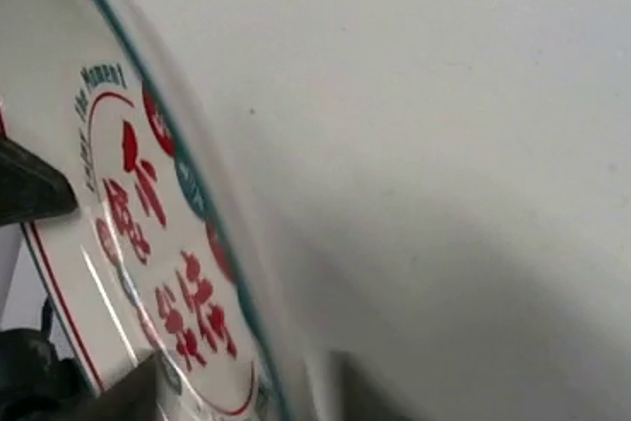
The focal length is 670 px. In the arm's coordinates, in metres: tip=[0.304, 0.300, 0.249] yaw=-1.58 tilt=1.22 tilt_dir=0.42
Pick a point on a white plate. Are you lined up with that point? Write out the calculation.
White plate: at (79, 81)
Where the gripper would land if lowered vertically: (264, 364)
Offset right in the picture ≈ -0.053 m
Offset up in the picture ≈ 0.079 m
Picture right, in the arm's axes = (cos(yaw), sin(yaw)) = (cos(-1.58), sin(-1.58)) = (-0.009, -1.000)
Picture up, in the arm's axes = (-sin(yaw), cos(yaw)) = (1.000, -0.009)
Move = offset right × picture right + offset up × picture up = -0.053 × (-0.009, -1.000) + 0.079 × (1.000, -0.009) = (0.079, 0.052) m
New position = tip + move = (0.304, 0.300) + (0.079, 0.052) = (0.383, 0.352) m
Distance to move = √(0.079² + 0.052²) = 0.095 m
Lined up (within 0.02 m)? 0.095 ≥ 0.02, so no
